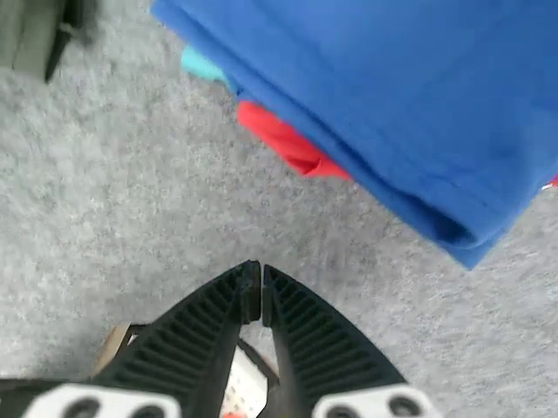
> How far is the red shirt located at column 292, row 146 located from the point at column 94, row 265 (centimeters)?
15.2cm or so.
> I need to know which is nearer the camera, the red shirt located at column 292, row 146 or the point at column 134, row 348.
the point at column 134, row 348
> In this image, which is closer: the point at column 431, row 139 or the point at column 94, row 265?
The point at column 431, row 139 is the nearer one.
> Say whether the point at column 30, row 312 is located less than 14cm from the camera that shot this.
nope
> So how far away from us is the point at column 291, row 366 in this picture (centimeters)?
Roughly 8.9cm from the viewpoint.
